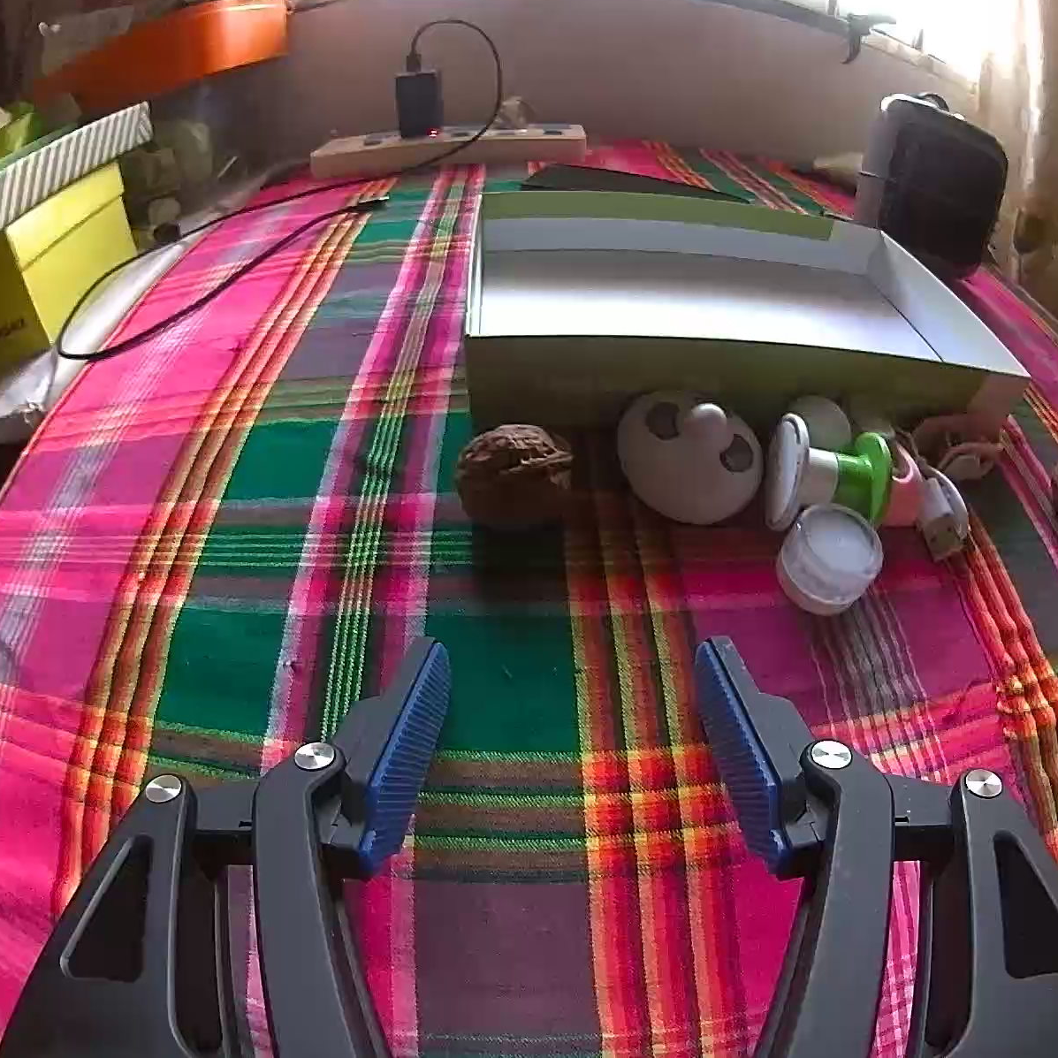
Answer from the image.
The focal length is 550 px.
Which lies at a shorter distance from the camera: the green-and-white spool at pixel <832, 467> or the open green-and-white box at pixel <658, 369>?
The green-and-white spool

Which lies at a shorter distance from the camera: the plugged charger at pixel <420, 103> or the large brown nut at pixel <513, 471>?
The large brown nut

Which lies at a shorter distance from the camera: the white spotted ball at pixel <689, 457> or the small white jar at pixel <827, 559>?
The small white jar

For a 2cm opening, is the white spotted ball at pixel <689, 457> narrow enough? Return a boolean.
False

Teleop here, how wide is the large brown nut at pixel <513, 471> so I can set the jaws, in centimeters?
Around 3.0cm

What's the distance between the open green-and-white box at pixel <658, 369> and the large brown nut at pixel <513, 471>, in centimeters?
Around 6.0cm

